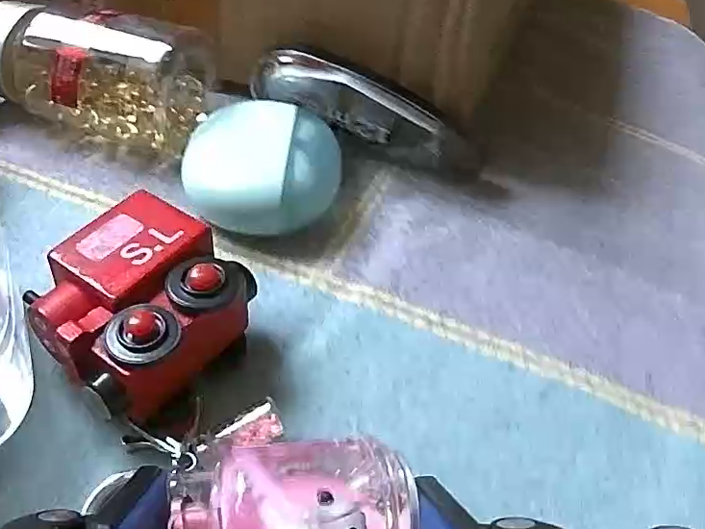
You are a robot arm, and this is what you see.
Suppose a robot labels objects in order along a horizontal pass, and the pink jar at [292, 528] gets an earlier label than the red toy train at [141, 301]. Did it start at the right or left?
Answer: right
Looking from the camera, where would a wedge on the pink jar at [292, 528] stop it from drifting sideways into the red toy train at [141, 301], left or right?
Answer: left
With a dark bar growing down from the image's top, would the pink jar at [292, 528] stay uncovered longer than the red toy train at [141, 301]?
Answer: yes
